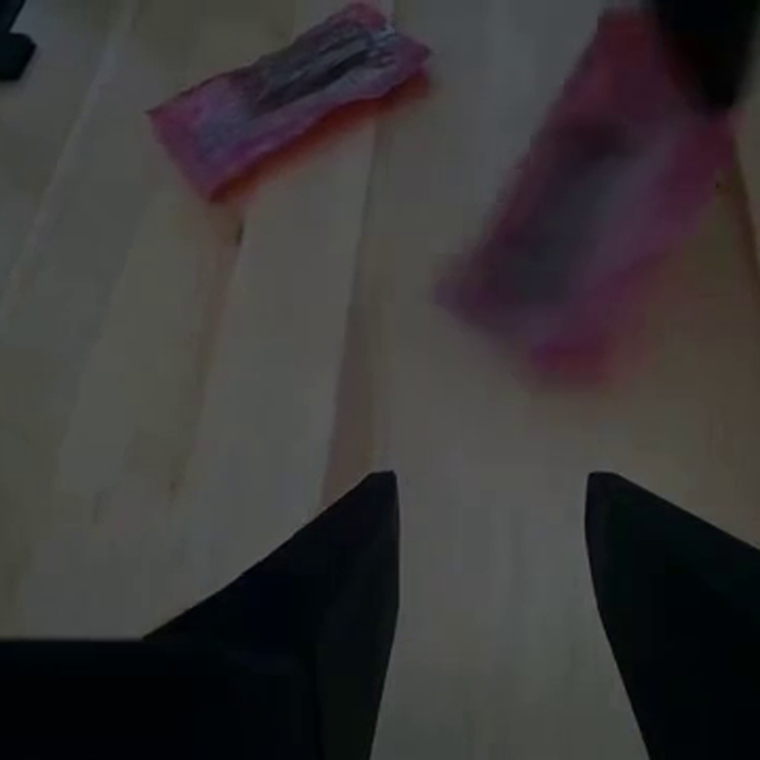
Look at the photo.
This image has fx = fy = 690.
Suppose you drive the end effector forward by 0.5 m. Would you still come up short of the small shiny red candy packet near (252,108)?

No.

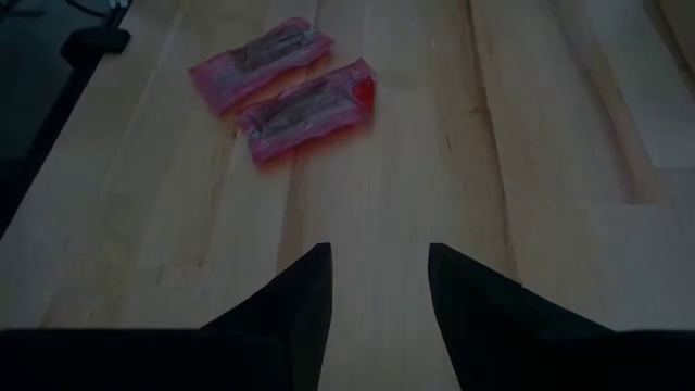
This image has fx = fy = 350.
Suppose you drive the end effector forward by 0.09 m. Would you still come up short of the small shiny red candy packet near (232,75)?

Yes.

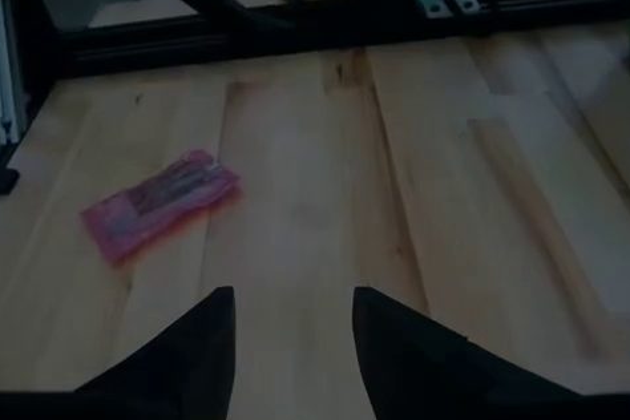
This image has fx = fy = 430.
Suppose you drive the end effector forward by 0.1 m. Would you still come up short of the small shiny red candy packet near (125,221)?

Yes.

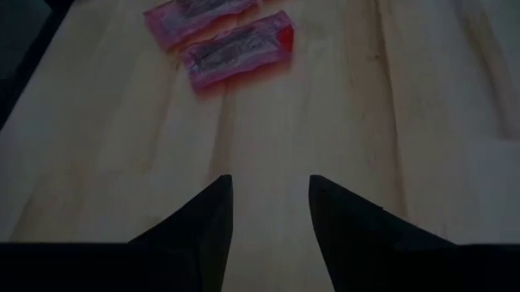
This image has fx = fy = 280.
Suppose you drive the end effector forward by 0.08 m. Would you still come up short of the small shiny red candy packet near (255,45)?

Yes.

